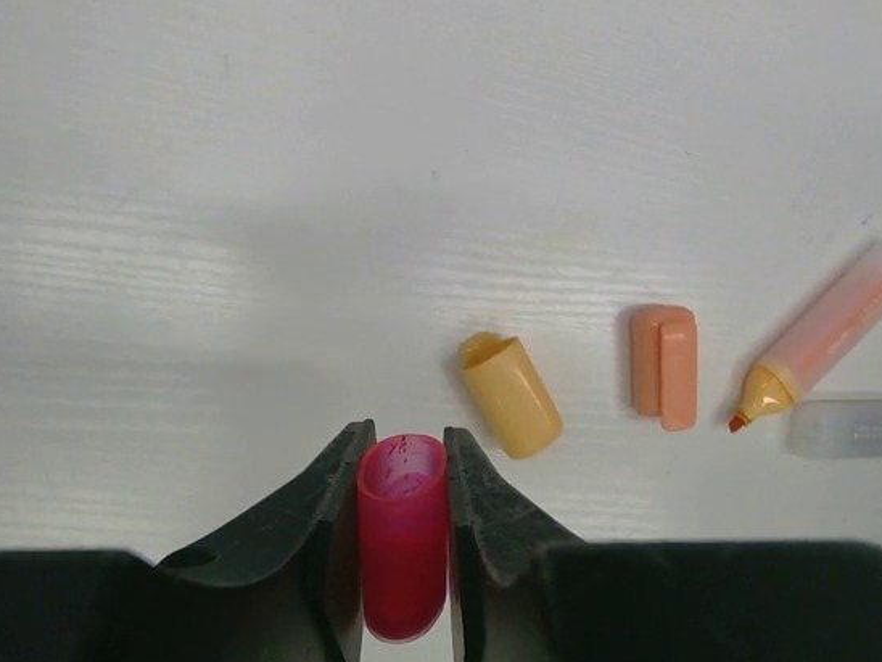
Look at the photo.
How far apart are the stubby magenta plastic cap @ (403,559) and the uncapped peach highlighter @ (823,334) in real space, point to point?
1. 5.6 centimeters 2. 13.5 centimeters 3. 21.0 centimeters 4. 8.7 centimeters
3
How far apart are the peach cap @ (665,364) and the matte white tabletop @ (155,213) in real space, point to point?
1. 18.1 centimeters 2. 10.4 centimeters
1
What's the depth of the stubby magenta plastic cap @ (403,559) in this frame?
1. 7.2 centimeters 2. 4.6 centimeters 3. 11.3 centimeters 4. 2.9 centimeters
3
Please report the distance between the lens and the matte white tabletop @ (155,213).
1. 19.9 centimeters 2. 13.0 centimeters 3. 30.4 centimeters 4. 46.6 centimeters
1
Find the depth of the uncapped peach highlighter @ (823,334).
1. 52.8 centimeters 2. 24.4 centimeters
2
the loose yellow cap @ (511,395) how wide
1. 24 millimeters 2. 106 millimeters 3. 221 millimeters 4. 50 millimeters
1
